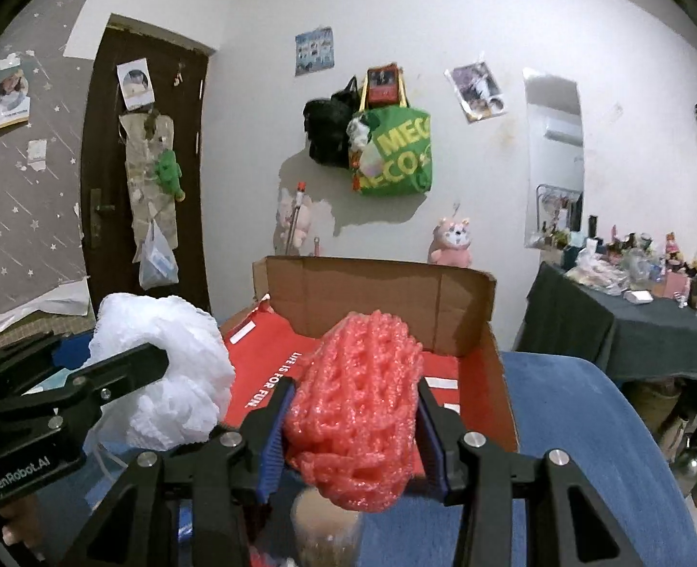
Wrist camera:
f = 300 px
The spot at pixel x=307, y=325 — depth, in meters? 0.485
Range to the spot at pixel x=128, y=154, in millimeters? 993
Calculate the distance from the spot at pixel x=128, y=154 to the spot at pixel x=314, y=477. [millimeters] 1520
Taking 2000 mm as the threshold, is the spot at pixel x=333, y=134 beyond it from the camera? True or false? false
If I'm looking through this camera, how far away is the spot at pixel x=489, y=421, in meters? 0.251
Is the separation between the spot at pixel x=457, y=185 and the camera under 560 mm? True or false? false
